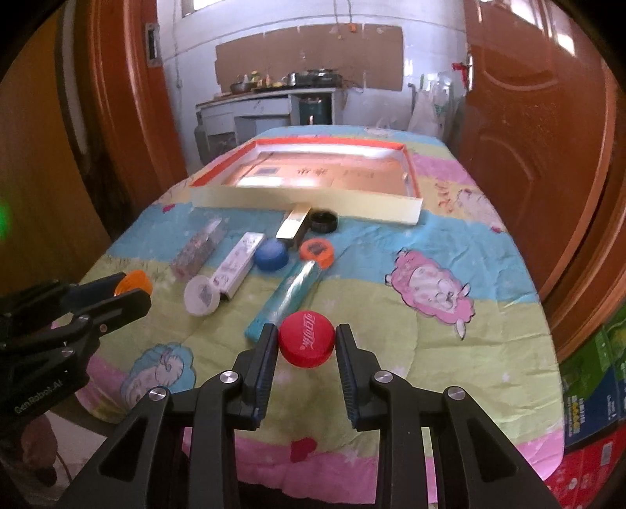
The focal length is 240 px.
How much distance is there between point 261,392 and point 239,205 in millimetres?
257

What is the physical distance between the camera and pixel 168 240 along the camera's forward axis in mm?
258

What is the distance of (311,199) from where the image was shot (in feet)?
0.84

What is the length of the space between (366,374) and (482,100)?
1052 mm

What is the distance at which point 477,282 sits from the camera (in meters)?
0.18

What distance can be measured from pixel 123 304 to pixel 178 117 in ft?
10.06

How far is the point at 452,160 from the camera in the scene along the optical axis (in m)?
0.42

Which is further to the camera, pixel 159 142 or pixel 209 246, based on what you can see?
pixel 159 142

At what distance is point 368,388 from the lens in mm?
75

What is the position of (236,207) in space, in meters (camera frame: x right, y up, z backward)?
(-0.092, 0.078, -0.294)

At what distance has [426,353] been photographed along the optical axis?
0.467 ft

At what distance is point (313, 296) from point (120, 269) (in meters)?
0.23

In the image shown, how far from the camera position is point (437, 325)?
0.16 m

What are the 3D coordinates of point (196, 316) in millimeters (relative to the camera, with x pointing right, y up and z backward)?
(-91, -39, -179)

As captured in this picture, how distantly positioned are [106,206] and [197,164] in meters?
2.70

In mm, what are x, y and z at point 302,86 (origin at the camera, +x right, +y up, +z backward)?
(-41, 1285, -1360)

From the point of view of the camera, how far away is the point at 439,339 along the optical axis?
5.84 inches

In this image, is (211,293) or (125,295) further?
(211,293)

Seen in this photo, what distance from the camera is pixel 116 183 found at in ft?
0.91

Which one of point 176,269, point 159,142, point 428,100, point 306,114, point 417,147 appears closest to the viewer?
point 176,269

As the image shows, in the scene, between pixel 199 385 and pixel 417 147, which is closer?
pixel 199 385

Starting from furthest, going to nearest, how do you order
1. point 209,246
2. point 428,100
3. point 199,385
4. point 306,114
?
point 306,114 > point 428,100 > point 209,246 > point 199,385

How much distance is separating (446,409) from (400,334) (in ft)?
0.32
